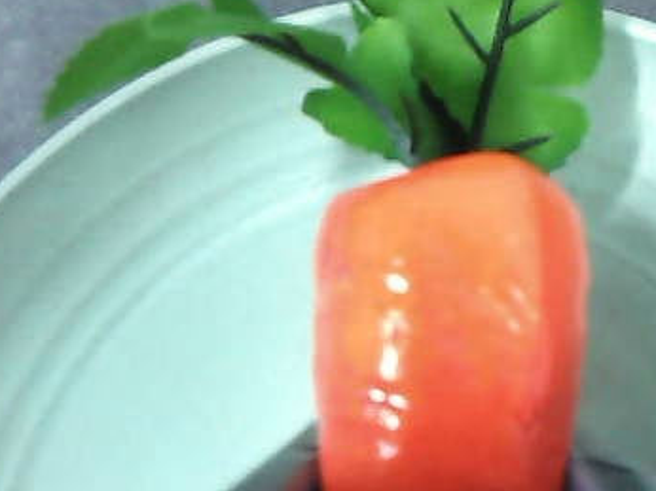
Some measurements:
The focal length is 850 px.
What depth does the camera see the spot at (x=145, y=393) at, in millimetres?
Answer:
175 millimetres.
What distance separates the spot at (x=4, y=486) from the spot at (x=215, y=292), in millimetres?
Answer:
56 millimetres.
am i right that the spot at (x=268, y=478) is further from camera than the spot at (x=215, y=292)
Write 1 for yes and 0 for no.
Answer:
0
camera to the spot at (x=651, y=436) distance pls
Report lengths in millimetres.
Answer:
137 millimetres.
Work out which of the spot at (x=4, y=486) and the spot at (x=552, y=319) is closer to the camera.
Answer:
The spot at (x=552, y=319).
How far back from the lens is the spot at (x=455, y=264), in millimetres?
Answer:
106 millimetres.
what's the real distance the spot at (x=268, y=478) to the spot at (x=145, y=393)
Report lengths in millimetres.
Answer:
72 millimetres.
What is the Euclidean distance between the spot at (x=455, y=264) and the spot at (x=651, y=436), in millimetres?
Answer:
58 millimetres.
